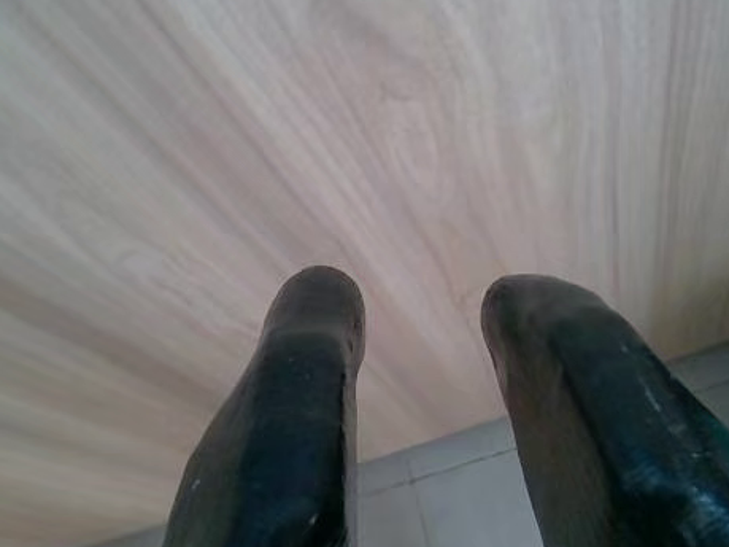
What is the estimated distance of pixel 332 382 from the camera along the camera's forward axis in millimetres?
67

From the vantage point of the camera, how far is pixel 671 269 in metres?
0.46

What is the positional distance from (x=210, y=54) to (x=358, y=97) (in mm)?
66

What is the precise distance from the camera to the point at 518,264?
1.373ft

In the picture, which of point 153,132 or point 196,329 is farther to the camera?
point 196,329

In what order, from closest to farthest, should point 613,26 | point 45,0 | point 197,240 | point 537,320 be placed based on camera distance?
1. point 537,320
2. point 45,0
3. point 613,26
4. point 197,240

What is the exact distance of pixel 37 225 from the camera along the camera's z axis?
12.58 inches

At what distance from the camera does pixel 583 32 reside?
11.10 inches

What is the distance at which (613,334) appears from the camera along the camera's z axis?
0.07 m

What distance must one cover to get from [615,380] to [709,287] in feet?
1.61

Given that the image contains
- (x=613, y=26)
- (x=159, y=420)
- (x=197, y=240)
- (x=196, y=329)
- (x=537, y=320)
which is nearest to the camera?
(x=537, y=320)

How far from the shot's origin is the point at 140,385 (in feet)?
1.54

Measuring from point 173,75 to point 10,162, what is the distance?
8.7cm

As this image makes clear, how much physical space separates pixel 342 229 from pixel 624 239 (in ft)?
0.62

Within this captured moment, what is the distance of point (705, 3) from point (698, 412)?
0.28m

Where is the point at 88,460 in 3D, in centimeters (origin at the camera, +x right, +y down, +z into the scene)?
(-24.6, 16.6, 56.7)

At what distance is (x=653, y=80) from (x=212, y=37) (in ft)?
0.67

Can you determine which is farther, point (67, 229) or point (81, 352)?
point (81, 352)

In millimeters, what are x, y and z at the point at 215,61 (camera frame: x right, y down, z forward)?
(-60, -85, 263)

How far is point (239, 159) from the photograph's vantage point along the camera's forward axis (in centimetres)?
30.7

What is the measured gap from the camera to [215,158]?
0.30 metres

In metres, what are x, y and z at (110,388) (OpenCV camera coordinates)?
(-0.185, 0.084, 0.467)

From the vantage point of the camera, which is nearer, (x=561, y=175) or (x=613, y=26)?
(x=613, y=26)
